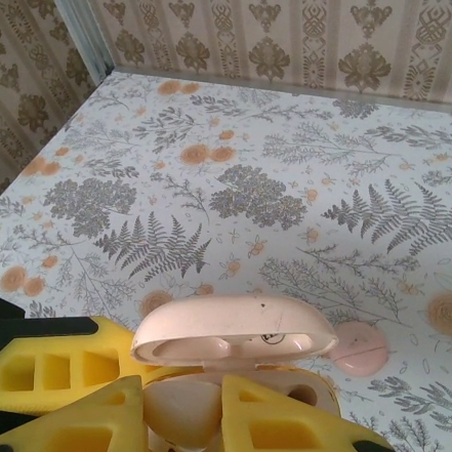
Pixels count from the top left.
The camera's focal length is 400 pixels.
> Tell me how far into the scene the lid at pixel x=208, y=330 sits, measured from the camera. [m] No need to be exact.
That's 0.10 metres.
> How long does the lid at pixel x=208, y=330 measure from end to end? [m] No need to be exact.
That's around 0.05 metres.
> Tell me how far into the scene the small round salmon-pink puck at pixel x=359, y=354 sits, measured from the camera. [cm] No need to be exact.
Approximately 35 centimetres.
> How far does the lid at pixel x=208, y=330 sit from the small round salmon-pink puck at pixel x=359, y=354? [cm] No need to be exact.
I get 30 centimetres.
